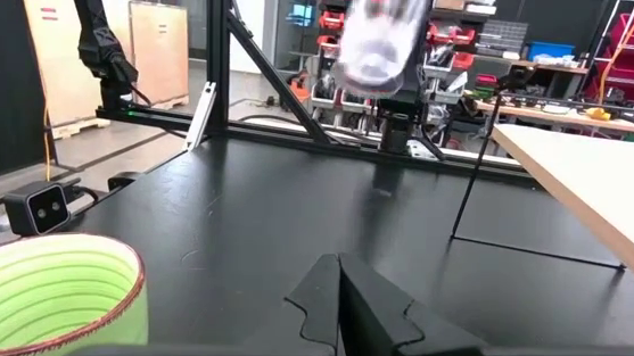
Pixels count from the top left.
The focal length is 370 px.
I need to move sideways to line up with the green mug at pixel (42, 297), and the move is 15 cm to the left.
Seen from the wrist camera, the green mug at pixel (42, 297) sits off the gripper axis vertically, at 6 cm down.
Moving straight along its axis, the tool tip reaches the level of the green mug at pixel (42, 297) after 7 cm.
